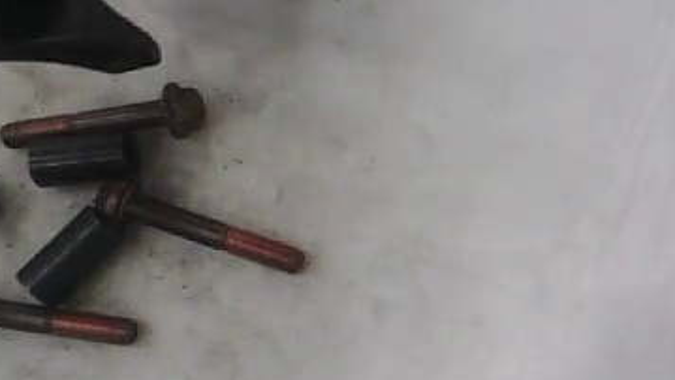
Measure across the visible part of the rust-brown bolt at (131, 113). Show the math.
True span: about 6.1 cm
Endpoints: (33, 119), (206, 109)
Apparent span = sqrt((206 - 33)^2 + (119 - 109)^2) = 173 px
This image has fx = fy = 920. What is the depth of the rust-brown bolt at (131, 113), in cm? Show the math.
Distance = focal length * true span / apparent span = 920 * 6.1 / 173 = 32.4 cm
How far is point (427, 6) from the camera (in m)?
0.346
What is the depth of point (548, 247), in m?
0.323
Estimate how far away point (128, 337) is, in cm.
31.9
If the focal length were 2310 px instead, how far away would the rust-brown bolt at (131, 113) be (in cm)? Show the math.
Distance = focal length * true span / apparent span = 2310 * 6.1 / 173 = 81.5 cm
